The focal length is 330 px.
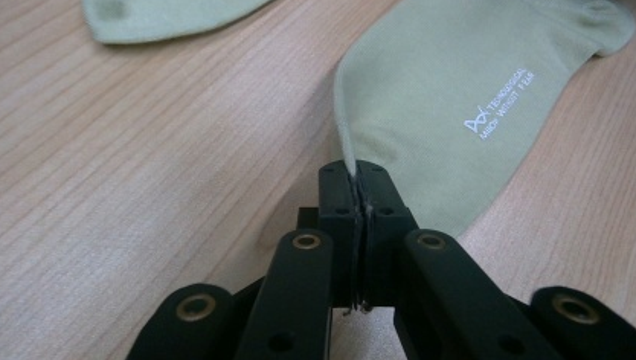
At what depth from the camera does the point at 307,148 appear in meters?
0.12

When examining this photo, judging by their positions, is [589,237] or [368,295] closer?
[368,295]

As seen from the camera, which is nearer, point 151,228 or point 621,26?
point 151,228

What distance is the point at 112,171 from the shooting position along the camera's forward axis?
10.9cm

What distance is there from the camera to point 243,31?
0.14 meters

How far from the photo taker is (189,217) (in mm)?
107

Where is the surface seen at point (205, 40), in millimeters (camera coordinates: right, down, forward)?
(-45, -56, 131)

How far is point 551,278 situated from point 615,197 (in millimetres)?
46

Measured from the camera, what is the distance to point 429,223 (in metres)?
0.10

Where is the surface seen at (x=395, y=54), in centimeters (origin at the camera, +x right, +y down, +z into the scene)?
(2.8, -4.6, 12.0)

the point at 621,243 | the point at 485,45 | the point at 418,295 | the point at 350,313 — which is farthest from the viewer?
the point at 485,45

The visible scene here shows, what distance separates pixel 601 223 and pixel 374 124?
0.10 meters

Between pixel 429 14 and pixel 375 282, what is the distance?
118 millimetres

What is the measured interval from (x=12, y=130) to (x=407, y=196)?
131 mm

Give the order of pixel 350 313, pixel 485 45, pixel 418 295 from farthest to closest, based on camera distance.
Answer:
pixel 485 45 → pixel 350 313 → pixel 418 295

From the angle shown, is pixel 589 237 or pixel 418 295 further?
pixel 589 237

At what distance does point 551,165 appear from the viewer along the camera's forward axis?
0.13 meters

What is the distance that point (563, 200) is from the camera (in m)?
0.12

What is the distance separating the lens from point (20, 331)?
0.09 meters

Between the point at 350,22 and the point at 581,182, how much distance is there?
114 mm

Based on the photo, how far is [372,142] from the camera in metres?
0.10

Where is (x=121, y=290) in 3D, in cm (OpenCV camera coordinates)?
(-5.8, 3.3, 9.7)

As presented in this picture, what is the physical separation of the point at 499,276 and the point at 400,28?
96 mm
